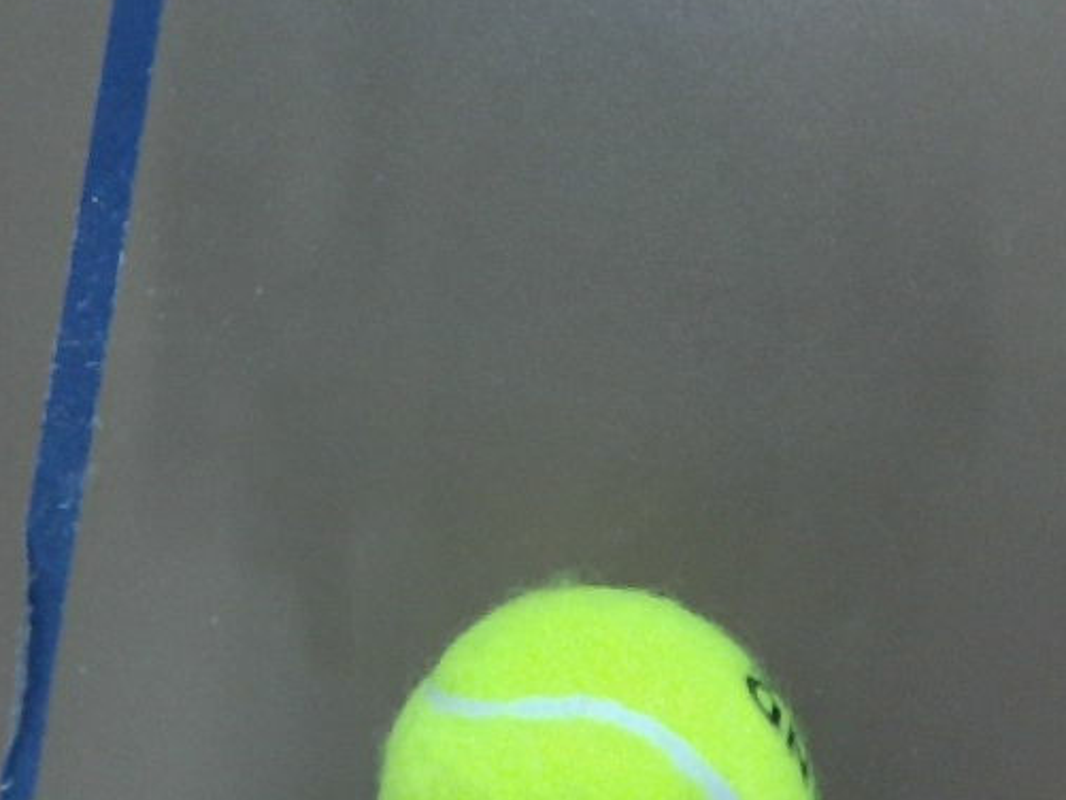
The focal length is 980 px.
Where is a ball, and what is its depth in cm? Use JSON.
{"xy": [594, 718], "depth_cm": 13.9}
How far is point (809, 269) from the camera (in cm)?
19.4
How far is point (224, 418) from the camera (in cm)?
19.5
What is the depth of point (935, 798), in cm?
19.3
